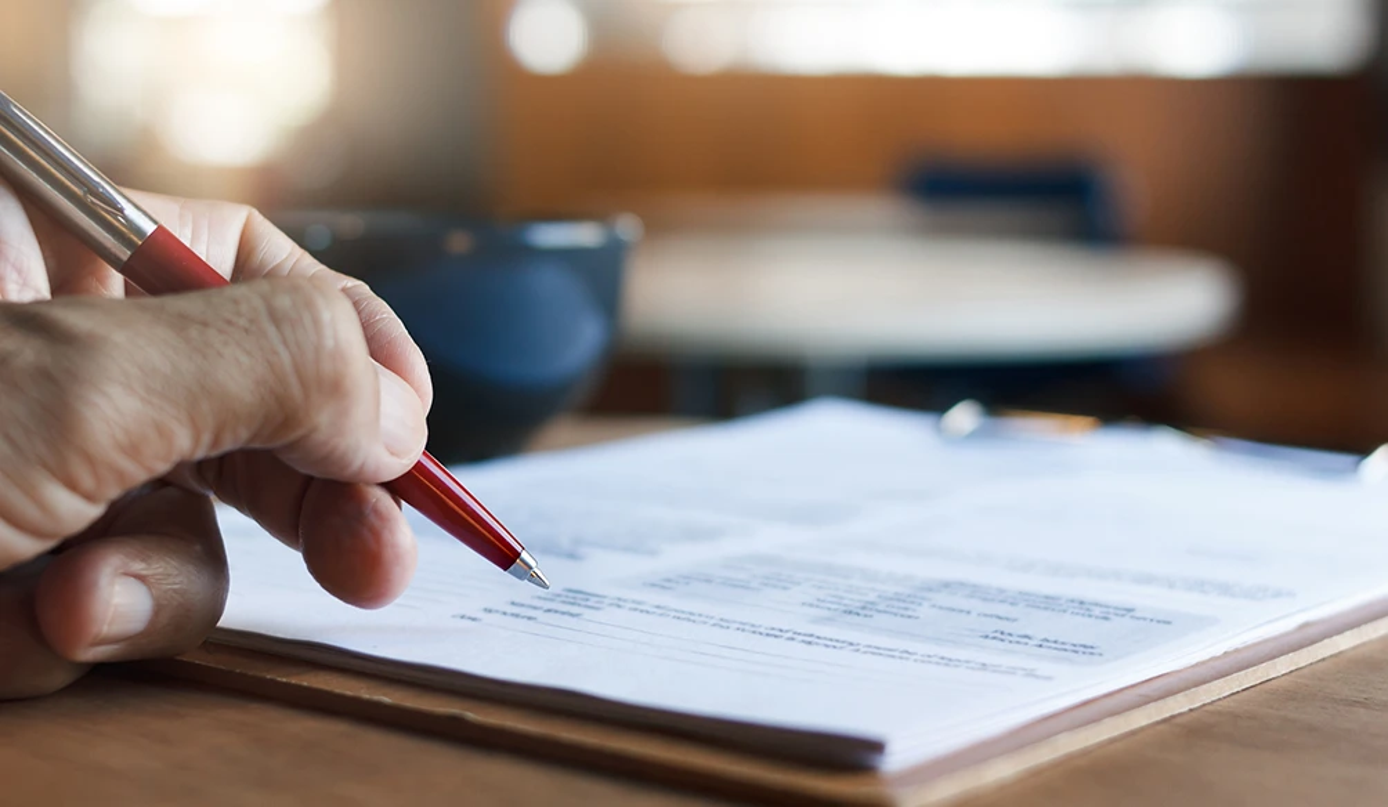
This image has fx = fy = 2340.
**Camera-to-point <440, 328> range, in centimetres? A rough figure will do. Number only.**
43

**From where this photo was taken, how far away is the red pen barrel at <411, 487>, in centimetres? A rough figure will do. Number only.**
30

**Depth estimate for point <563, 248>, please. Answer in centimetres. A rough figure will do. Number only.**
44

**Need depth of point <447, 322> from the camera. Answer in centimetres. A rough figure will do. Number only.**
43

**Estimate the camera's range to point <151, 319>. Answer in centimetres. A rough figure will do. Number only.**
26

